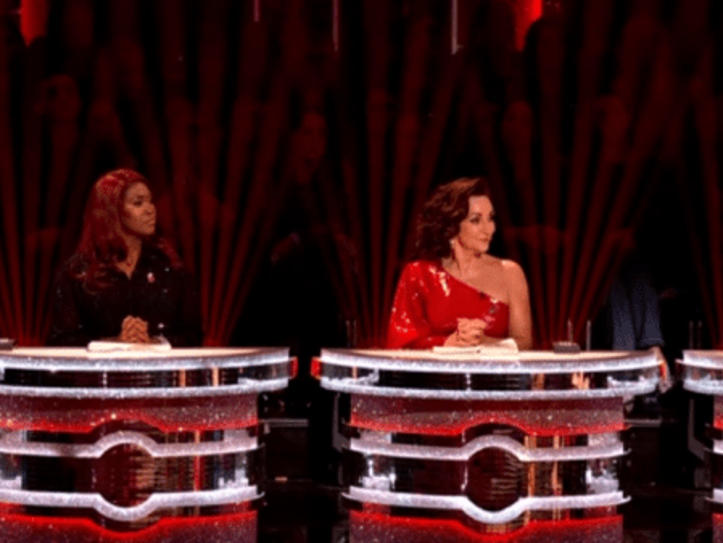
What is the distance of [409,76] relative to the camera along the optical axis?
19713 millimetres

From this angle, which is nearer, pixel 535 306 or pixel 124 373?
pixel 124 373

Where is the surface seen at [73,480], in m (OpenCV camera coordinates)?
(-0.96, 0.69, 11.75)

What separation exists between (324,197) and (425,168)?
102 cm

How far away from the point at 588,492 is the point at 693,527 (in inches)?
116

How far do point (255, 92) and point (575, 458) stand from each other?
770 centimetres

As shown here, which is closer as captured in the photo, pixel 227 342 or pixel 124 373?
pixel 124 373

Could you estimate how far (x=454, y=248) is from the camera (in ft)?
44.3

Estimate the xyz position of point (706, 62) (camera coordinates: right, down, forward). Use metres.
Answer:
(1.95, -1.18, 20.11)

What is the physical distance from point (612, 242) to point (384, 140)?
159 centimetres

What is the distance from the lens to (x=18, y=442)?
11.9 m

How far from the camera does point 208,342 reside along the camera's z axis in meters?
18.3

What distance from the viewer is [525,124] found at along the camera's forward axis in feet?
56.3

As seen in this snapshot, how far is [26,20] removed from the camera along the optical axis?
2168 cm

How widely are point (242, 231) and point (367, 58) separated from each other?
2462mm

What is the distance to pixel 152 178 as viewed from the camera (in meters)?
18.4

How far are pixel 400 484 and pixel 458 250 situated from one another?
5.41 ft

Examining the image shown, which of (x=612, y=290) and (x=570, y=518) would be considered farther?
(x=612, y=290)

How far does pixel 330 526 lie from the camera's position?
14.8m

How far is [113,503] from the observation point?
11737 millimetres

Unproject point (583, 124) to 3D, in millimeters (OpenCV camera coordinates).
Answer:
(1140, -752, 18224)
